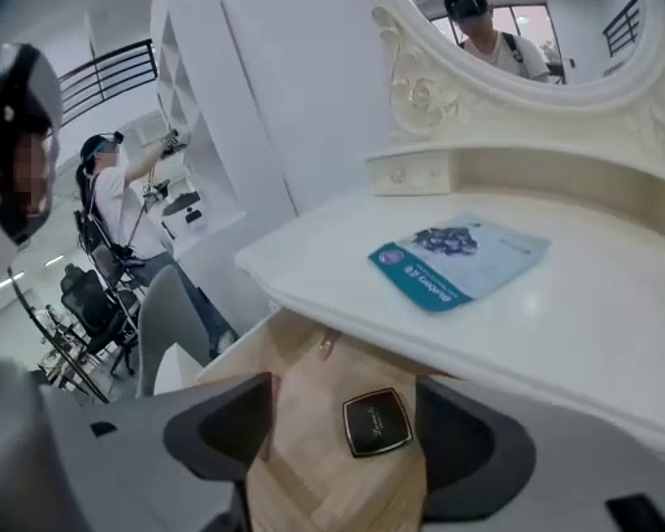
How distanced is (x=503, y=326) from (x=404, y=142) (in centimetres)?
44.6

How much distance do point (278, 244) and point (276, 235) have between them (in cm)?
6.3

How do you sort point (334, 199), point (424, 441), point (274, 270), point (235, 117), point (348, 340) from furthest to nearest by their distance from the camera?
point (235, 117) → point (334, 199) → point (348, 340) → point (274, 270) → point (424, 441)

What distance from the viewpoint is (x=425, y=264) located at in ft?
0.53

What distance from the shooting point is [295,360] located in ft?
0.94

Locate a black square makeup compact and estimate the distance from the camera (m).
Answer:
(377, 422), 0.165 m

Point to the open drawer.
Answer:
(320,495)

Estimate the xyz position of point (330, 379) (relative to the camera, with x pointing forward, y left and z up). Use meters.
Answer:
(0.243, 0.004, -0.154)

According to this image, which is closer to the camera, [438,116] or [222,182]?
[438,116]

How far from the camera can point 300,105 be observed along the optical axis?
23.59 inches

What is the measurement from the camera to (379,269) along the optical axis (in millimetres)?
179

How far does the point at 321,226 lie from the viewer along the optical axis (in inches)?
13.63

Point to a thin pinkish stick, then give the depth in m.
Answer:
(325,345), 0.292 m

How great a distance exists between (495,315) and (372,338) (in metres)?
0.08

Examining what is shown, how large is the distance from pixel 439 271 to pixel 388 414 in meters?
0.15

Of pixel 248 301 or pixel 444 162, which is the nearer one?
pixel 444 162

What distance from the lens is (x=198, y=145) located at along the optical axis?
0.97m

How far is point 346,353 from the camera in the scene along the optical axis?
0.27m

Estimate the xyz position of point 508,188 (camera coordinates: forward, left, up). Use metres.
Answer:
(0.273, -0.317, 0.146)

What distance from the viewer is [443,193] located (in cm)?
31.0
